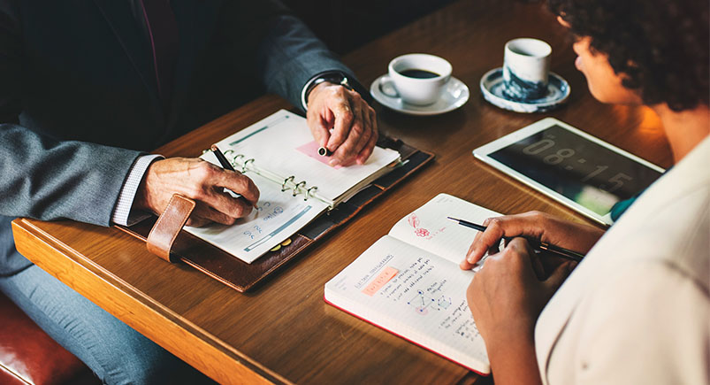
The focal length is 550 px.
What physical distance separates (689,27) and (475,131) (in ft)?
2.44

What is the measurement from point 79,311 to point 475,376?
91 centimetres

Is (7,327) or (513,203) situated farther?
(7,327)

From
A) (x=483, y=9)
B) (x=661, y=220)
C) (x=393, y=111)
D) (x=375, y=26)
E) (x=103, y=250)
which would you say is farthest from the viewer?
(x=375, y=26)

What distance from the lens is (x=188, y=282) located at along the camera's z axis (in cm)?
90

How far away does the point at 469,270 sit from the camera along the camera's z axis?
91cm

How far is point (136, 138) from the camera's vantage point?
140cm

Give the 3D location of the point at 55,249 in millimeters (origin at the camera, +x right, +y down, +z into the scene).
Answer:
(-537, 101, 981)

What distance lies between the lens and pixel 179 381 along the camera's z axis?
121 cm

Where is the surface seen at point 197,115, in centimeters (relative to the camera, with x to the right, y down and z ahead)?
(-60, -29, 208)

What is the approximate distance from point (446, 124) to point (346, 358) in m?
0.75

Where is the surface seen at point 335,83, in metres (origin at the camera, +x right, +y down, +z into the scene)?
(-0.05, -0.28, 1.40)

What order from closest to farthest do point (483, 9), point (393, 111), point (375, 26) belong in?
point (393, 111), point (483, 9), point (375, 26)

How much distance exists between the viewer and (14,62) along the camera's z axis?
3.73 feet

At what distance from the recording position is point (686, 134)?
720 millimetres

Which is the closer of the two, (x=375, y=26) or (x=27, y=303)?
(x=27, y=303)

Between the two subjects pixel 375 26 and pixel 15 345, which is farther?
pixel 375 26

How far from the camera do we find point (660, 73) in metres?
0.64

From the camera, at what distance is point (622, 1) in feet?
2.06

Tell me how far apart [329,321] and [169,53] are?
91cm

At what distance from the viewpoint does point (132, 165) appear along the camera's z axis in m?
1.03

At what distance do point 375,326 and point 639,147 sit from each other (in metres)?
0.83

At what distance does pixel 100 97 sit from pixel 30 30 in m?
0.20
